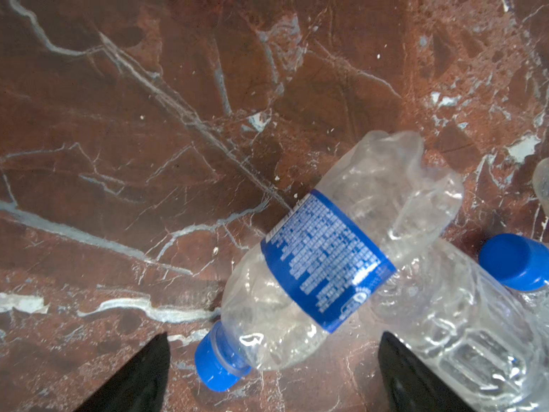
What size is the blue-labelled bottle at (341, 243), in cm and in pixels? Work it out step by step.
Physical size ≈ 14.6 cm
Endpoints: (202, 380), (421, 166)
Size in pixels = √((421 - 202)² + (380 - 166)²) = 306 px
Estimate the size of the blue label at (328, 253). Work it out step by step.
Physical size ≈ 4.0 cm
Endpoints: (288, 294), (357, 226)
Size in pixels = √((357 - 288)² + (294 - 226)²) = 97 px
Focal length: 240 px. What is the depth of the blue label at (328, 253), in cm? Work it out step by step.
Depth = focal length · physical size / size in pixels = 240 · 4.0 / 97 = 9.9 cm
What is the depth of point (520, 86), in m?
0.148
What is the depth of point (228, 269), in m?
0.156
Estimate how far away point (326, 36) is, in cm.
13.4
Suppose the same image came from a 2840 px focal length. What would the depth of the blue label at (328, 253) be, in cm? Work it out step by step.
Depth = focal length · physical size / size in pixels = 2840 · 4.0 / 97 = 117.1 cm
